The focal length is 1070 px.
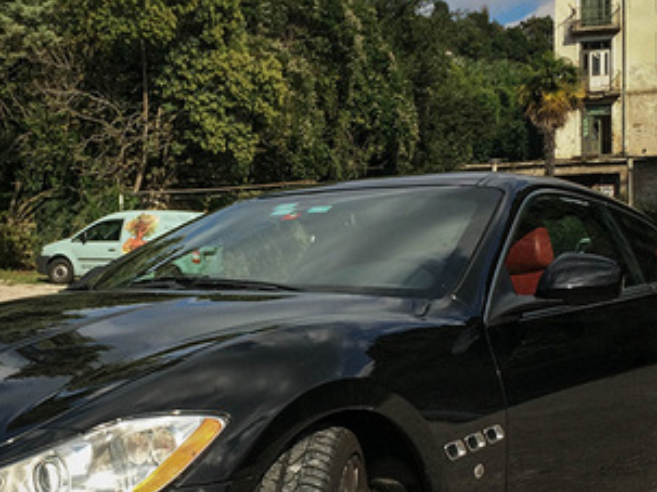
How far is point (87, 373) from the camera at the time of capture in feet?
7.78

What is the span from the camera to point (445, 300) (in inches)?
120

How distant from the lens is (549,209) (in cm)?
384

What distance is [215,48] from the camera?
99.3 ft

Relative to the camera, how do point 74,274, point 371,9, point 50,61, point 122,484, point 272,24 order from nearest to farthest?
point 122,484 → point 74,274 → point 50,61 → point 272,24 → point 371,9

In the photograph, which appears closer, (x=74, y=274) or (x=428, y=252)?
(x=428, y=252)

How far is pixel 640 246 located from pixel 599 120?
51677 mm

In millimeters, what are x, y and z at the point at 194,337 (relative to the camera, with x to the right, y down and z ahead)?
(-327, 221, 2577)

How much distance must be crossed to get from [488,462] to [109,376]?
1123 mm

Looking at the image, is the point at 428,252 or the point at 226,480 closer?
the point at 226,480

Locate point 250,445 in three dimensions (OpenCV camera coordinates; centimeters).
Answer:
(-16, 41, 222)

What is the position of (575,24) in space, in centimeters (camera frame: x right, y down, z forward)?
(1215, -1096, 5386)

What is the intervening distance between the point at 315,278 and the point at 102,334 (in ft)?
2.72

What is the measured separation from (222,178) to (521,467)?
28789mm

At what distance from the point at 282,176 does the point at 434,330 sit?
1281 inches

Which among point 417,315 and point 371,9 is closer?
point 417,315

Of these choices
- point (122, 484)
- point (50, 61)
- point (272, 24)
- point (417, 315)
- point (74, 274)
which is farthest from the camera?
point (272, 24)

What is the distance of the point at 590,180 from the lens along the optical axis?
5491cm

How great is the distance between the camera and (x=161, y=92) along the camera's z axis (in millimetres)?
29922

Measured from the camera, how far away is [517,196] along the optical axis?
11.8 ft

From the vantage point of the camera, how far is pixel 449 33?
56.7 metres

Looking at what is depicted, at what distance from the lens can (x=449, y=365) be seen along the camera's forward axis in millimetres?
2861

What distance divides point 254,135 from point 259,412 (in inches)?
1170
